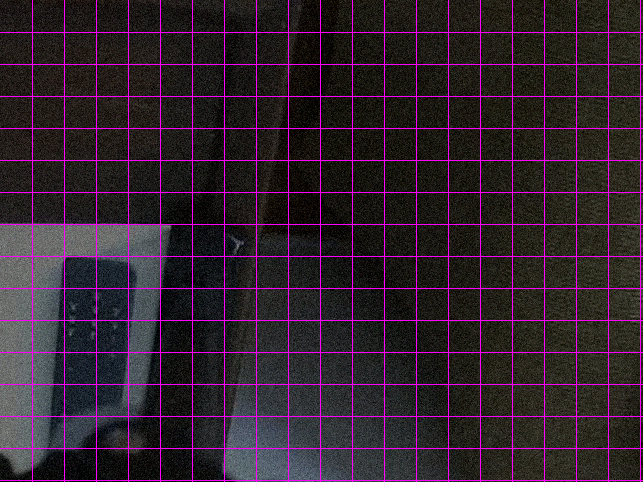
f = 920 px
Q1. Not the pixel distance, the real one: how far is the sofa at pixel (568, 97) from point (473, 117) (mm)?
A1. 142

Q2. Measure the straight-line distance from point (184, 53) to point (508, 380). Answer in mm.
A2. 465

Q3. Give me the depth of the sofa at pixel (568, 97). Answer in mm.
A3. 783

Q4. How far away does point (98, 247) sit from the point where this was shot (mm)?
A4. 582

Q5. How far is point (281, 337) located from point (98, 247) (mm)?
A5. 583

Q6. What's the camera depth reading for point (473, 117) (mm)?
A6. 913

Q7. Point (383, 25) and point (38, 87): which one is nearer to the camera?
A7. point (38, 87)

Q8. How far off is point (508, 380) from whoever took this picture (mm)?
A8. 859

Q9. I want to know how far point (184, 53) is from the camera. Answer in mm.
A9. 555

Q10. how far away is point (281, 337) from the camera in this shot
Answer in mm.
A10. 1146

